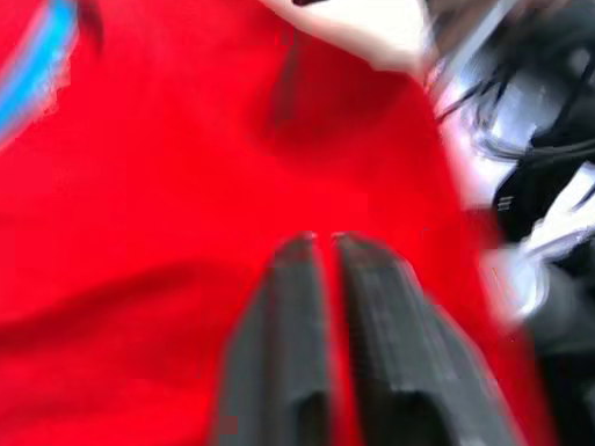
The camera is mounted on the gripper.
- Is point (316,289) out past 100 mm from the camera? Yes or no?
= no
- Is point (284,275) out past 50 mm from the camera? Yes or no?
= yes
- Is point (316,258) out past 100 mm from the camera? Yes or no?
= no
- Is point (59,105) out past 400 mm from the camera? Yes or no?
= no
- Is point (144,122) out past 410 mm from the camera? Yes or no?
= no
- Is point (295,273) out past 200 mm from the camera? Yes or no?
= no
